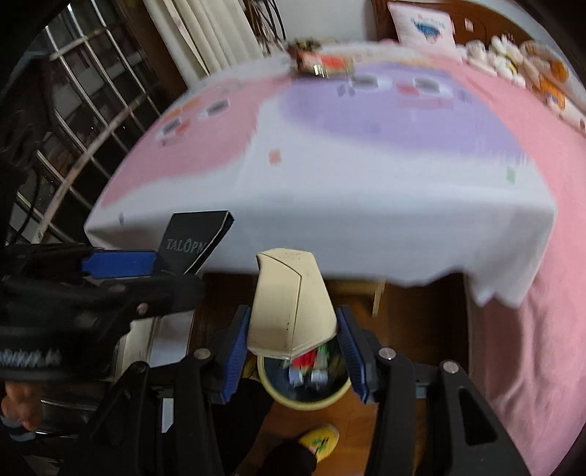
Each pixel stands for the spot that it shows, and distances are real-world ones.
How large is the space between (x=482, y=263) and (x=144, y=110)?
101.4 centimetres

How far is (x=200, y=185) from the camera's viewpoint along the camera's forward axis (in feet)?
0.684

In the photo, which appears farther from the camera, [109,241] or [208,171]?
[109,241]

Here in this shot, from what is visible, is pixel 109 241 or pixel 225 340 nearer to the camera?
pixel 225 340

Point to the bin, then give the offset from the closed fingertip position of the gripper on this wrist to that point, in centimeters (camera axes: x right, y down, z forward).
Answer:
(311, 399), offset (4.5, 33.7, 34.7)

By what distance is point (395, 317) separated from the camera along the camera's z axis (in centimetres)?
69.5

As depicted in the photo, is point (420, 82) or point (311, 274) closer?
point (311, 274)

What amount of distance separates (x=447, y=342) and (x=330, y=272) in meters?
0.666

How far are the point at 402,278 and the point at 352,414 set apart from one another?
60.4 cm

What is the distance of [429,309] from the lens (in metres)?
0.670

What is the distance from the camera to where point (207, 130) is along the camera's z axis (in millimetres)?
274

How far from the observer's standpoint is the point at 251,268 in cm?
28.8

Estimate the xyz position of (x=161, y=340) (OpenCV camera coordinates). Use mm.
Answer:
(-441, 296, 610)

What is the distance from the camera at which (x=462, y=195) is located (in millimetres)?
133

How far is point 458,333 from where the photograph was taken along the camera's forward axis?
46.7cm

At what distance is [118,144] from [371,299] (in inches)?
40.31

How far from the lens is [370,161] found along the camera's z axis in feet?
0.550

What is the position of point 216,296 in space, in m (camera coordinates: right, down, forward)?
(-0.323, 0.185, 0.888)
